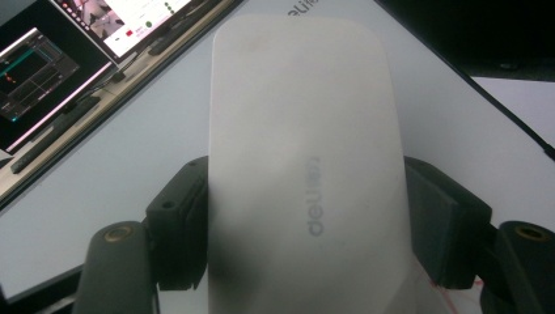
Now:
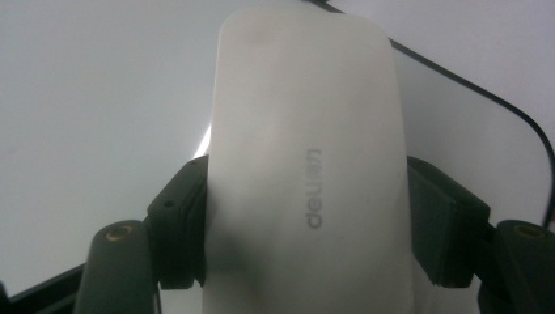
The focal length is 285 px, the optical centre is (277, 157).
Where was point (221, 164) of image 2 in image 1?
moved
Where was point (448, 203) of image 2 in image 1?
on the gripper
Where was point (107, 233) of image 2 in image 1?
on the gripper
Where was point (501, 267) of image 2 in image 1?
on the gripper
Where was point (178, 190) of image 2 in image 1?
on the gripper
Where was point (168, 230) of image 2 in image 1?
on the gripper
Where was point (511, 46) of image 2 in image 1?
out of view
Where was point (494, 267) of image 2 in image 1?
on the gripper
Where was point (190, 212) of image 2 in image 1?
on the gripper
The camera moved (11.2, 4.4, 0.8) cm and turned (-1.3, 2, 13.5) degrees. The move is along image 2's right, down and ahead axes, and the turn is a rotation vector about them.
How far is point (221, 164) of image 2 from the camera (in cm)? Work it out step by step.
Match in image 1: it moved, so can't triangulate
Depth ≈ 8.6 cm
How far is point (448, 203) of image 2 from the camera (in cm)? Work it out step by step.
Match in image 1: it moves with the camera, so can't triangulate
Depth ≈ 7.0 cm
